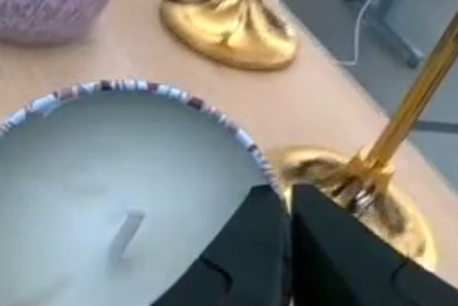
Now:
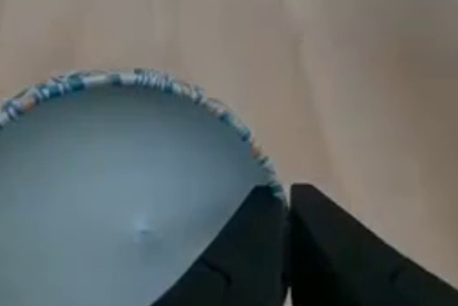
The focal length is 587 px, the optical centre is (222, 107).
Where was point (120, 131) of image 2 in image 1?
moved
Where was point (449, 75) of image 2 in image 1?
out of view
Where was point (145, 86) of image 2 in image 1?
moved
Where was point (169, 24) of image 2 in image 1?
out of view
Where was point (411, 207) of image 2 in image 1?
out of view
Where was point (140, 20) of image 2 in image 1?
out of view
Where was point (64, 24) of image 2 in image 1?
out of view
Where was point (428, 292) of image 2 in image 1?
on the gripper
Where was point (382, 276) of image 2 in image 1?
on the gripper
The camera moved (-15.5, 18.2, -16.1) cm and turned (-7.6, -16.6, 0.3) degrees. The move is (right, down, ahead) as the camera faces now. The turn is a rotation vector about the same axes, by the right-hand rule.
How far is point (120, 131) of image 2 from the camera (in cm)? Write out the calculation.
Same point in image 1: it moved, so can't triangulate
Estimated depth ≈ 10.5 cm
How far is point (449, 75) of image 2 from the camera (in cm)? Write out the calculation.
Same point in image 1: out of view, so can't triangulate
Estimated depth ≈ 38.0 cm
